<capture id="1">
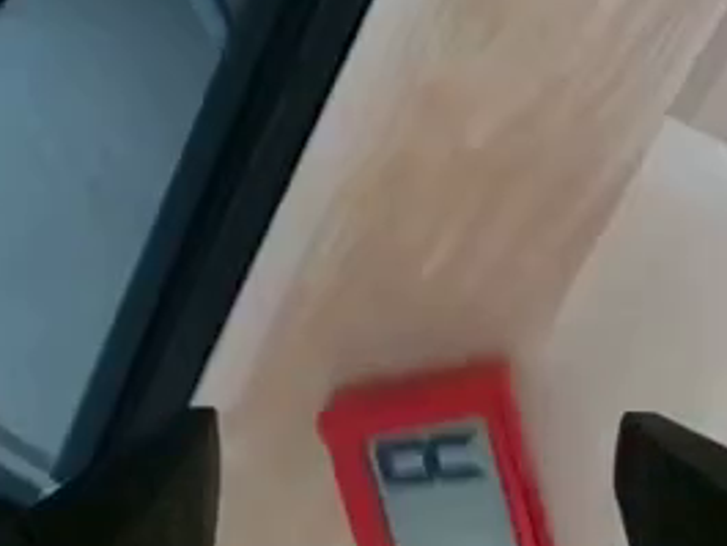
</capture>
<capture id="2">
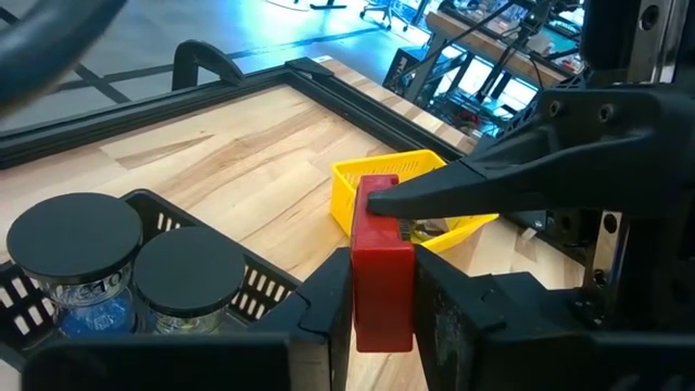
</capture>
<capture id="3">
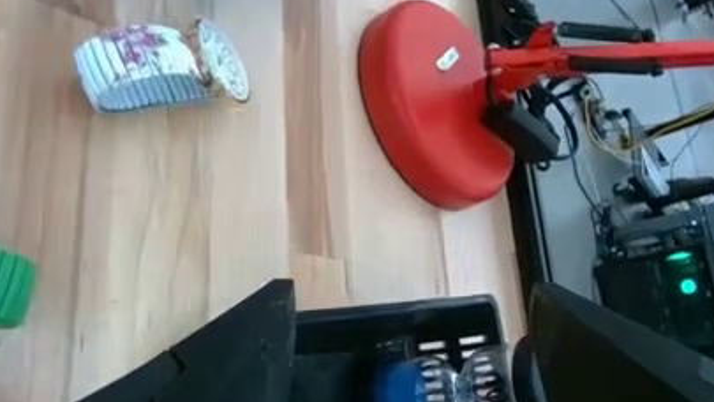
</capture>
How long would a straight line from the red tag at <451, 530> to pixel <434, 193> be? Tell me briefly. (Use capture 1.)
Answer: Roughly 6.2 cm in a straight line.
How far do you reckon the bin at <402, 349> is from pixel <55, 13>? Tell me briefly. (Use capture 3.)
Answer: It's about 21.7 cm.
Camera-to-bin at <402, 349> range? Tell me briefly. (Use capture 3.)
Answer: It's roughly 29.2 cm from the lens.
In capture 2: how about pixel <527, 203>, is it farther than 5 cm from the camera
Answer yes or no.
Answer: Yes.
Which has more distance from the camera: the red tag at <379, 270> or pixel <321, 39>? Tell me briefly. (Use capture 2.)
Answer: Probably pixel <321, 39>.
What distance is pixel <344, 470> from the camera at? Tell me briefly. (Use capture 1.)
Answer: Maybe 16.5 cm.
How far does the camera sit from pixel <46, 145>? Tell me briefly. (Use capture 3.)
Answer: About 21.1 cm.
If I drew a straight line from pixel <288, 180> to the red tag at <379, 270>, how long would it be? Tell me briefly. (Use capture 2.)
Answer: They're about 30.2 cm apart.
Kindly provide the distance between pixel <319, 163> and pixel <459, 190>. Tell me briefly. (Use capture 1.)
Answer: Around 2.6 cm, point to point.
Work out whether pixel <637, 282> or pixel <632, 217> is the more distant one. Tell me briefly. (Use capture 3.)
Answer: Looks like pixel <632, 217>.
